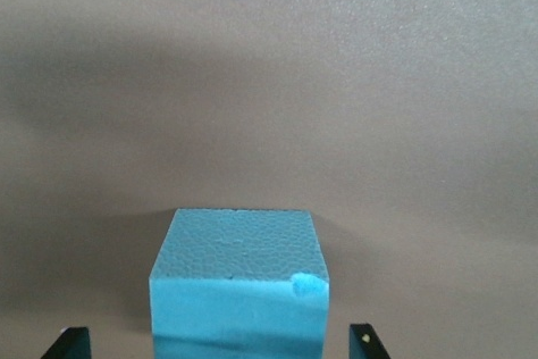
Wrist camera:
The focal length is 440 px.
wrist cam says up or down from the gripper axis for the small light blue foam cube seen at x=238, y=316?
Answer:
Up.
